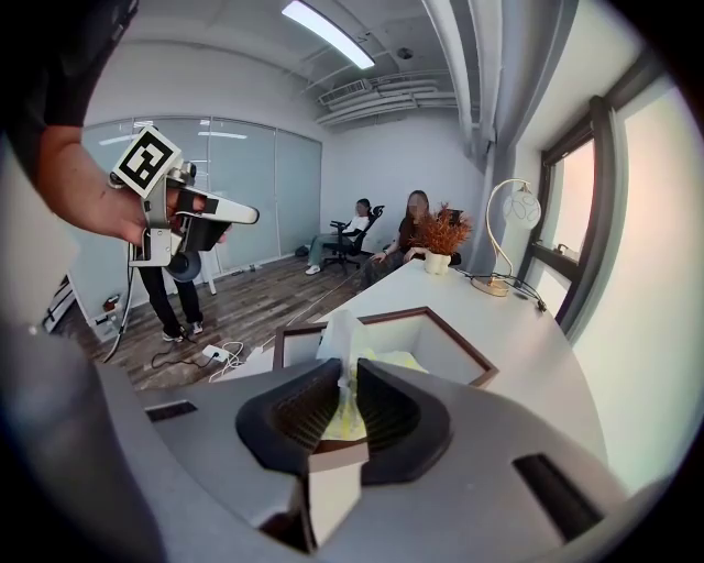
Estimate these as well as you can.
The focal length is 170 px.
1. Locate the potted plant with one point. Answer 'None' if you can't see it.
column 440, row 250
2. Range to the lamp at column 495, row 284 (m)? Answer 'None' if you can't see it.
roughly 0.51 m
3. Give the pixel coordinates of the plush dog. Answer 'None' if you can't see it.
None
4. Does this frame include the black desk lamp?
nope
